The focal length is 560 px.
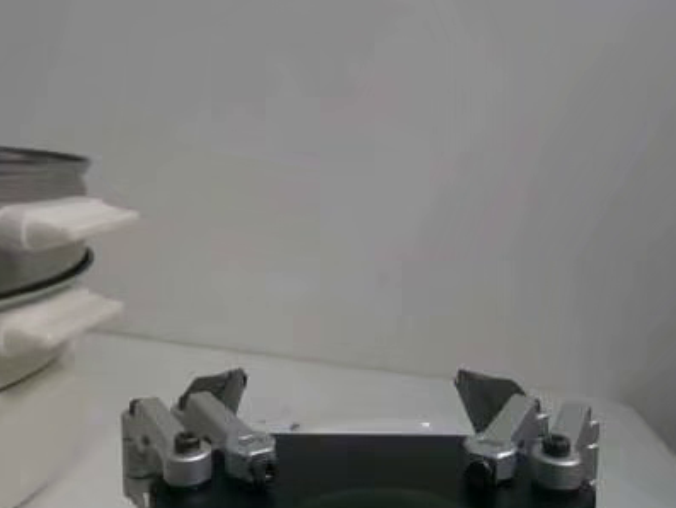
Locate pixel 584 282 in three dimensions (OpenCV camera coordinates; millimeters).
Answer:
(256, 29, 582)

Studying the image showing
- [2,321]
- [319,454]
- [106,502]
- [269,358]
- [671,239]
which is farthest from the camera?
[269,358]

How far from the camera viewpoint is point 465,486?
14.4cm

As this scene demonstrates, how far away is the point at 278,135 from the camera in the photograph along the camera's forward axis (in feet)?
1.977

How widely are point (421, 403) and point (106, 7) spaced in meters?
0.543

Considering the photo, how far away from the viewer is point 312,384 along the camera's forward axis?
0.586 m

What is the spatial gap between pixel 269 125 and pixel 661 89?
390mm

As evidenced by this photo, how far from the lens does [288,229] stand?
0.619 metres

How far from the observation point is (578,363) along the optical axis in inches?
23.59

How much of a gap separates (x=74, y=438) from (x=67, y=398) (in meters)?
0.039

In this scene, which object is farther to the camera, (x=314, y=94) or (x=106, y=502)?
(x=314, y=94)

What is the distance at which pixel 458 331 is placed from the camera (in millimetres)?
612

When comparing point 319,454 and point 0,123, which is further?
point 0,123

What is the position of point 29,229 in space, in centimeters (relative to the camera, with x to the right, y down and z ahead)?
(-16.1, -1.3, 28.7)

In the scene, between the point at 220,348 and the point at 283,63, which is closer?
the point at 283,63

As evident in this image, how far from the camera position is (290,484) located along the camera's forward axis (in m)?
0.144

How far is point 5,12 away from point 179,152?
25.7 cm

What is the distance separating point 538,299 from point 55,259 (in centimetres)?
46.3

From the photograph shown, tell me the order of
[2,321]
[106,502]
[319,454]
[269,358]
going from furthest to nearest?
[269,358] > [106,502] > [2,321] > [319,454]

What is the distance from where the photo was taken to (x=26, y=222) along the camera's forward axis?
11.32 inches

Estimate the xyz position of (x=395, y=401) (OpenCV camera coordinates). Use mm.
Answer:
(58, 148, 563)

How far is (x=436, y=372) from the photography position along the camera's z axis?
62.5cm

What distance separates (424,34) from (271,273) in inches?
11.82
